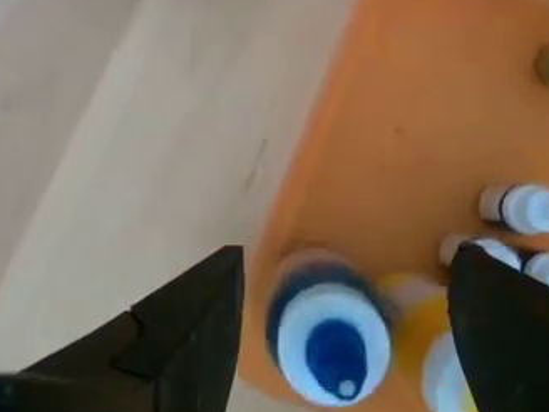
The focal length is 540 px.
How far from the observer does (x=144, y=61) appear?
0.224 meters

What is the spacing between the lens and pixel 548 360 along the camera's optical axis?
0.071m

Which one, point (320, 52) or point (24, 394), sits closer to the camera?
point (24, 394)

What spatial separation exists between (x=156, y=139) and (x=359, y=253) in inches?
3.79

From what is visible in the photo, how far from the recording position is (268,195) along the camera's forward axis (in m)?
0.225

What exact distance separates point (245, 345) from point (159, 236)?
57 mm

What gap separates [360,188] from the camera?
0.226 m

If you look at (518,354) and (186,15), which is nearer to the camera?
(518,354)

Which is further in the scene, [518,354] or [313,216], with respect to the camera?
[313,216]

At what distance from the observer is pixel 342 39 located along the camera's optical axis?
0.225 metres

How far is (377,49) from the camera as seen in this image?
0.738 feet

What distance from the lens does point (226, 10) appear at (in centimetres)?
22.5

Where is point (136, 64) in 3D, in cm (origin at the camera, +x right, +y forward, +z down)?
(-5.8, 22.4, -5.9)

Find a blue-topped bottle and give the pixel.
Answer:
(328, 340)

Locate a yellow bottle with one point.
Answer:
(454,381)

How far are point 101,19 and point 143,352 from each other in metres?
0.192

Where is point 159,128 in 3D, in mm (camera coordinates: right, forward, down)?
(-48, 224, -32)

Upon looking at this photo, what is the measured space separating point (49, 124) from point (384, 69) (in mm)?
141

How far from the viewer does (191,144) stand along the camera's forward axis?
0.225m
